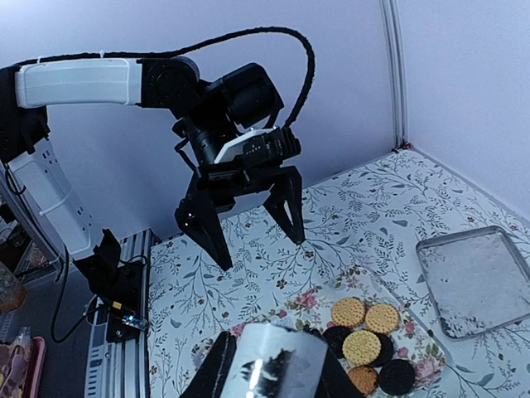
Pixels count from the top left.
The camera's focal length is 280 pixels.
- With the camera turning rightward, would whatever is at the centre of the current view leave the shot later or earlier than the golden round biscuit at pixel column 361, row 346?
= earlier
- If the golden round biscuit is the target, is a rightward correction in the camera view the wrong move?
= no
